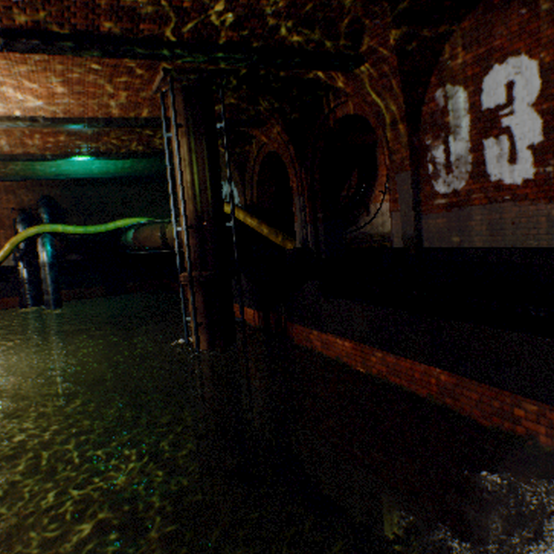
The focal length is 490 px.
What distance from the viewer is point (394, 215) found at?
34.4ft

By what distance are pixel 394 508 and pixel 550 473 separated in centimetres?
388

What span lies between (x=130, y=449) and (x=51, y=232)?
11358 millimetres

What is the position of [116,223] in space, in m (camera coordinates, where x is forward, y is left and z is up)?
(23.40, 7.63, 2.59)

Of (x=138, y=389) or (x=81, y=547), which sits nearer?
(x=81, y=547)

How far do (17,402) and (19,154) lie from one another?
11146mm

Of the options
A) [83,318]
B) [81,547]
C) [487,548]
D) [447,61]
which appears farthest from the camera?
[83,318]

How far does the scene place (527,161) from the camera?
7.42m

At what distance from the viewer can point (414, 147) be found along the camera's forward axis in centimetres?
962

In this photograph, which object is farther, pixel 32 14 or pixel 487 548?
pixel 32 14

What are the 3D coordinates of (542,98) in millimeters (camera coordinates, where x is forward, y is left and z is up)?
(7054, -3909, 2635)

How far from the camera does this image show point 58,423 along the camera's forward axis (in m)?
19.1

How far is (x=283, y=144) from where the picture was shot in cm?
1408

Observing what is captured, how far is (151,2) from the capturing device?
267 inches

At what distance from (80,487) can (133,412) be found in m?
5.14

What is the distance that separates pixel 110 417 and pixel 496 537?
1621 centimetres

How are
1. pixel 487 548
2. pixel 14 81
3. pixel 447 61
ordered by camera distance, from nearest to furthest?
pixel 487 548
pixel 447 61
pixel 14 81

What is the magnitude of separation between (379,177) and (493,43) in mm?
13307

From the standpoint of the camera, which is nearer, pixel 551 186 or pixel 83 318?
pixel 551 186

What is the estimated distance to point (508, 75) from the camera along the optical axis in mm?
7528

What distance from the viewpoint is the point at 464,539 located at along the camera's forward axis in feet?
21.2

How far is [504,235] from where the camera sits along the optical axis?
26.2 ft

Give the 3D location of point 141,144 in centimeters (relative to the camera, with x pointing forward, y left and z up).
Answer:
(1654, 459, 452)
